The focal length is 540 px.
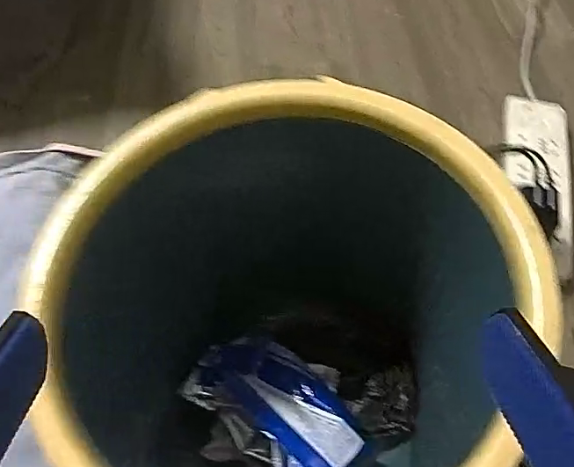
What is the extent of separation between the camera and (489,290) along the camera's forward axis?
0.282 m

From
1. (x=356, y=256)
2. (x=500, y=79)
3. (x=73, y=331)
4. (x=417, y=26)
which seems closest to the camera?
(x=73, y=331)

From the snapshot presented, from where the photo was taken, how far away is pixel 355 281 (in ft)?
1.428

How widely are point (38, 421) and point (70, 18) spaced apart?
28.13 inches

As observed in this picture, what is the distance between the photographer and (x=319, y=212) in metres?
0.369

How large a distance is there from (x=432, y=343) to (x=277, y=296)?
134 mm

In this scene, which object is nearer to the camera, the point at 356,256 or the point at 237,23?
the point at 356,256

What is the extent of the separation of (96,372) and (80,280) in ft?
0.170

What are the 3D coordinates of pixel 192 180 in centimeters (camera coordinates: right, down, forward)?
(-5.7, -3.1, 32.2)

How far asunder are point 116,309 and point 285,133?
146 mm

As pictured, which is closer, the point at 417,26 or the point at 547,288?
the point at 547,288

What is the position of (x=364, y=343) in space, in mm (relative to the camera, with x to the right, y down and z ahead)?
(68, 98, 470)

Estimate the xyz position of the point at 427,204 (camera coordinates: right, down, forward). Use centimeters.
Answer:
(8.4, -1.6, 31.5)

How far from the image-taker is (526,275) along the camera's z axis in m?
0.240

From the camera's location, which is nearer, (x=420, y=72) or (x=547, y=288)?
(x=547, y=288)

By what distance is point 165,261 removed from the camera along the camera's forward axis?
347 millimetres

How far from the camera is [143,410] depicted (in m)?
0.339

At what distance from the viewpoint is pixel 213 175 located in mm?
326

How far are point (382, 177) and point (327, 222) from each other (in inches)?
2.61

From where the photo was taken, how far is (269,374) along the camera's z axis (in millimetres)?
430

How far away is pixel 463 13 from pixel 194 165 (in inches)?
22.74

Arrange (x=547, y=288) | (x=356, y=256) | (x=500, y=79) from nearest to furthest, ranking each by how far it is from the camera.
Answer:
(x=547, y=288) → (x=356, y=256) → (x=500, y=79)

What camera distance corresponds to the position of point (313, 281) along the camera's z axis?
0.439 m
